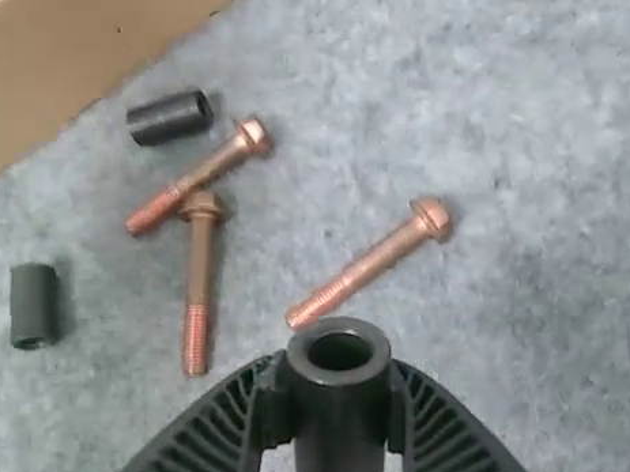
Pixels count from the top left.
Find the distance between the spot at (508, 298) and the spot at (491, 464). Measure in metres. Tell me briefly.
Approximately 0.140m.
Tell me: the spot at (483, 129) or the spot at (208, 449), which is nearer the camera? Tell me briefly.
The spot at (208, 449), by the look of it.
Find the depth of the spot at (93, 376). Measure in metres. Answer in a sentence.
Its depth is about 0.264m.
